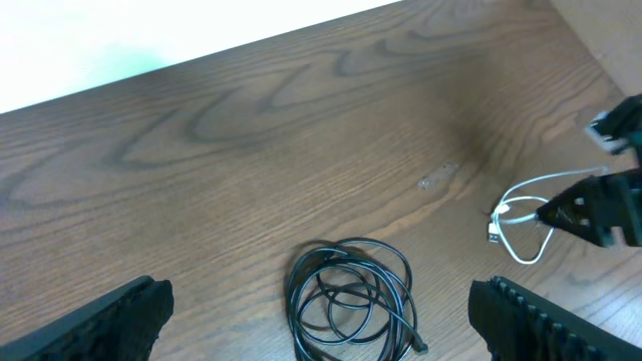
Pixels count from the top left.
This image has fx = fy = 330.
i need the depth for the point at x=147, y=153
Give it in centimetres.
The depth is 40 cm.

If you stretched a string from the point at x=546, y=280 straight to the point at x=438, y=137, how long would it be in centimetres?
The distance is about 26 cm.

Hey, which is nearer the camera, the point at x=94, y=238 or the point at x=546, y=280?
That's the point at x=94, y=238.

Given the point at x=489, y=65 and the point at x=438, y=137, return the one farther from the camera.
The point at x=489, y=65 sits farther back.

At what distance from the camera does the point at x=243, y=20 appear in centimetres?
It's roughly 44 cm from the lens.

